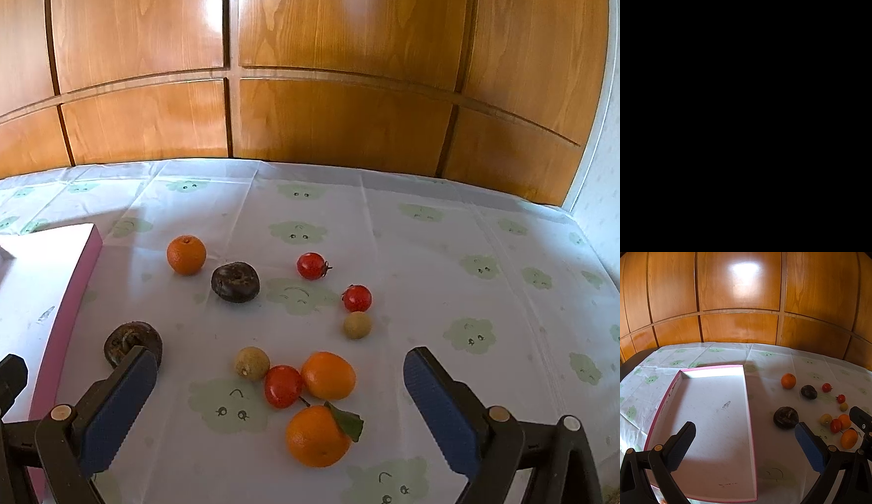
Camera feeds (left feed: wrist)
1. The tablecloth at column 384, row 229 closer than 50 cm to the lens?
Yes
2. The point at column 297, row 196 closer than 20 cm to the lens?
No
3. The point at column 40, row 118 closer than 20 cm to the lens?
No
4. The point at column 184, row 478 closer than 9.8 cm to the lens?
No
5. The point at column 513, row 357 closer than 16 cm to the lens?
No
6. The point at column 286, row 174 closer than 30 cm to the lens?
No
